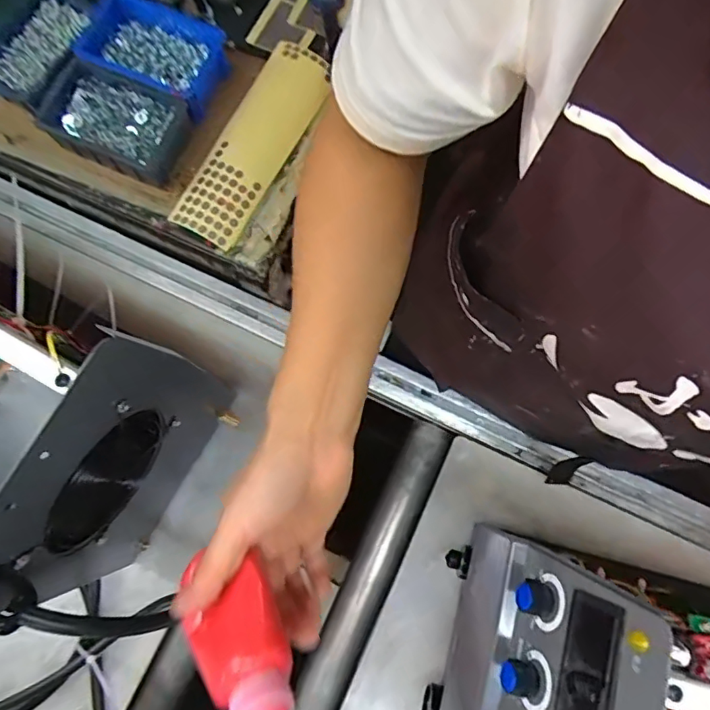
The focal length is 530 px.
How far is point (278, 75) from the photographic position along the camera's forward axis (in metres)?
0.632

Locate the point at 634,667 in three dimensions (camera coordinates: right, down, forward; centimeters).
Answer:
(14.2, 15.9, 26.7)

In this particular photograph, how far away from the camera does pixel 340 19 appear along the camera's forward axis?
2.267 feet

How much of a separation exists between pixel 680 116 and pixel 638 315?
7.6 centimetres

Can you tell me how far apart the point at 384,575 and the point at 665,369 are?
0.426m

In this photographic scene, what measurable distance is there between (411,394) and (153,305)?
12.15 inches

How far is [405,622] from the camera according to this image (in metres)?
0.534

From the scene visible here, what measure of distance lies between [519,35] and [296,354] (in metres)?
0.201

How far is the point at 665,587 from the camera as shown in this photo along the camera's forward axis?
0.511 metres

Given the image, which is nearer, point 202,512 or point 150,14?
point 202,512

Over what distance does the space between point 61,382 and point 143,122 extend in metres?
0.428

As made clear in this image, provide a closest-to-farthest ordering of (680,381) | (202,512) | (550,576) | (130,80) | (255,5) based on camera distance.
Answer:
(680,381)
(550,576)
(202,512)
(130,80)
(255,5)

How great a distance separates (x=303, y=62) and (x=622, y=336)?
58.0 centimetres

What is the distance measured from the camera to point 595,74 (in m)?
0.173

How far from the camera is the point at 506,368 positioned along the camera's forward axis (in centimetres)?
41.2

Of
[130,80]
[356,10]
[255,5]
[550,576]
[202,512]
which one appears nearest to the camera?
[356,10]

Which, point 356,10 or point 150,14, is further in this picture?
point 150,14

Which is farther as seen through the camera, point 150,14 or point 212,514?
point 150,14

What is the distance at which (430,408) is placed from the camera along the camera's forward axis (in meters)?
0.583

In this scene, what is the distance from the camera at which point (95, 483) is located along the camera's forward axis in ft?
1.162

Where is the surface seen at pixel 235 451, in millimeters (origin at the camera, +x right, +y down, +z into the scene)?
(-131, 106, 576)

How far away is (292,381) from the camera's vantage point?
12.50 inches

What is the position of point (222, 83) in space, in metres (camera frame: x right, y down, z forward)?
(-0.161, -0.328, 0.636)
